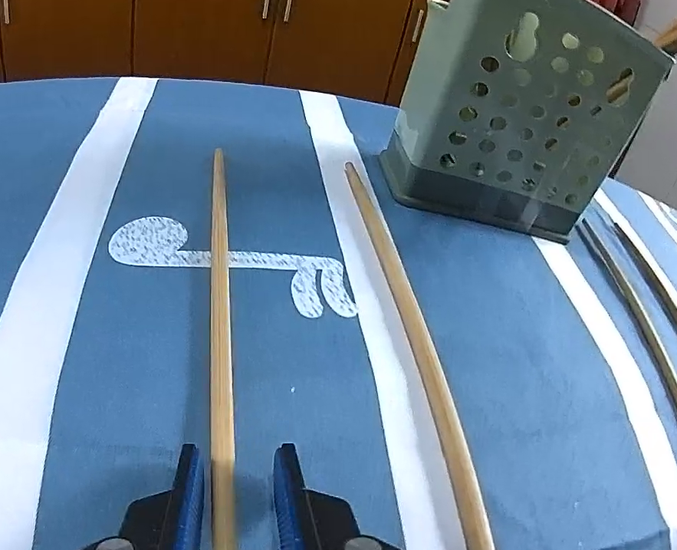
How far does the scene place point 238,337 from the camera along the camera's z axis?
157mm

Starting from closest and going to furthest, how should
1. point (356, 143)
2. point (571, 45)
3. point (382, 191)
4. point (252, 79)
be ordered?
point (571, 45) → point (382, 191) → point (356, 143) → point (252, 79)

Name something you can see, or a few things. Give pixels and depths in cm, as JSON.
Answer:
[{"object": "pale green perforated utensil holder", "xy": [524, 97], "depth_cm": 21.4}]

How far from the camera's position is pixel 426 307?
197mm

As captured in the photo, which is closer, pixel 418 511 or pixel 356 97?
pixel 418 511

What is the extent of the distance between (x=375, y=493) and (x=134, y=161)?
0.193 metres

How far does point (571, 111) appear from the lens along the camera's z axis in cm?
22.1

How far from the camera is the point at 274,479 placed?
0.386ft

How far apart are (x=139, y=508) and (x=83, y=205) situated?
15.2cm

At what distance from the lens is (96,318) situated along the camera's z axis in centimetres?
14.6

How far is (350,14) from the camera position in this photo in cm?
120.8

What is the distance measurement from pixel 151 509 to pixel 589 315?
23.7cm

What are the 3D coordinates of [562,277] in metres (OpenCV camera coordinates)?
(0.131, -0.003, 0.253)

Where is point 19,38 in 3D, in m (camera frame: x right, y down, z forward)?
(-0.810, -0.693, 0.962)

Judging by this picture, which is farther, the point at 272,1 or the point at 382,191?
the point at 272,1

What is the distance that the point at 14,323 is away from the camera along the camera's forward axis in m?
0.134

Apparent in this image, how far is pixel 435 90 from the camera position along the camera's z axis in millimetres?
219

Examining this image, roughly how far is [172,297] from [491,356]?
0.128 meters
